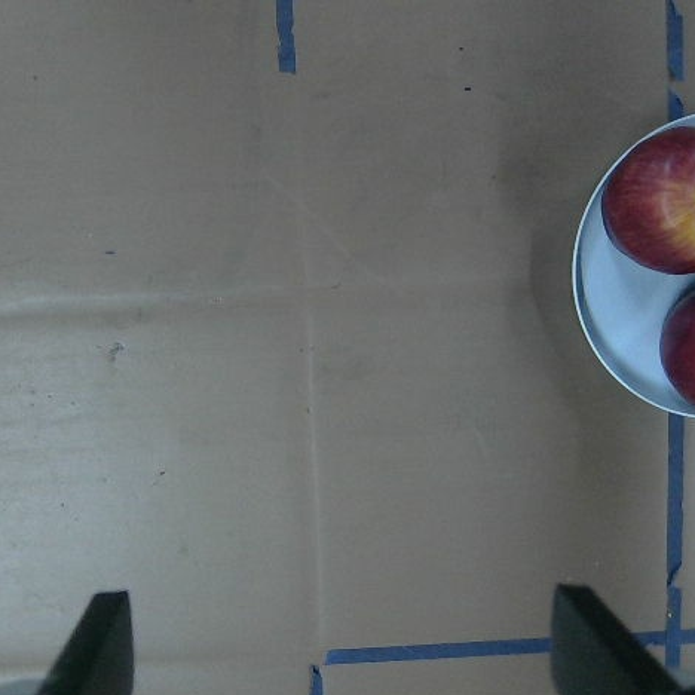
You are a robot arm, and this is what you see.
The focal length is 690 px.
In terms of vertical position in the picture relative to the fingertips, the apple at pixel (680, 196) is further up.
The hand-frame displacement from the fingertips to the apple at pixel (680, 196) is 18.9 cm to the right, 12.2 cm up and 20.2 cm forward.
